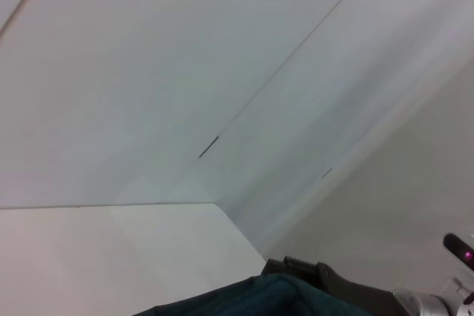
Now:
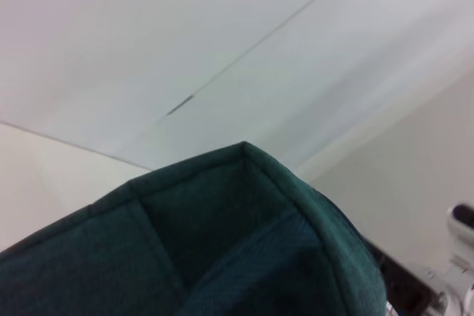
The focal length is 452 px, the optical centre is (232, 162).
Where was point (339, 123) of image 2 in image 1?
[374, 112]
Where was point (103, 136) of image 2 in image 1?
[144, 190]
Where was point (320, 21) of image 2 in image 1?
[324, 44]
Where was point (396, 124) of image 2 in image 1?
[438, 93]
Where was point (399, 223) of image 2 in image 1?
[458, 193]
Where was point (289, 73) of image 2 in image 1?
[307, 91]
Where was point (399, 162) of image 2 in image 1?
[447, 131]
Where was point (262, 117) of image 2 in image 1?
[290, 132]
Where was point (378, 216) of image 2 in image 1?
[434, 190]
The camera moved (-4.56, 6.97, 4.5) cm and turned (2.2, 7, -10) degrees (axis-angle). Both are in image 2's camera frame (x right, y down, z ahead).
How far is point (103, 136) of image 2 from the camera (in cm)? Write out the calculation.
Same point in image 1: (144, 190)
Lens distortion: small
Corrected for the turn = (144, 190) rotated by (-2.2, -7, 10) degrees = (80, 187)
Shift in y = 187 − 136 = 51 px
Pixels from centre = 187 − 162 = 25 px
Depth = (focal length × move down − pixels from centre × move ahead) ÷ shift = (452 × 6.97 − 25 × 4.5) ÷ 51 = (3150.44 − 112.5) ÷ 51 = 3037.94 ÷ 51 = 59.6 cm
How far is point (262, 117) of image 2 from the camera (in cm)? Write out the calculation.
Same point in image 1: (290, 132)
Lens distortion: small
Corrected for the turn = (290, 132) rotated by (-2.2, -7, 10) degrees = (237, 155)
Shift in y = 155 − 117 = 38 px
Pixels from centre = 155 − 162 = -7 px
Depth = (focal length × move down − pixels from centre × move ahead) ÷ shift = (452 × 6.97 − (-7) × 4.5) ÷ 38 = (3150.44 − (-31.5)) ÷ 38 = 3181.94 ÷ 38 = 83.7 cm
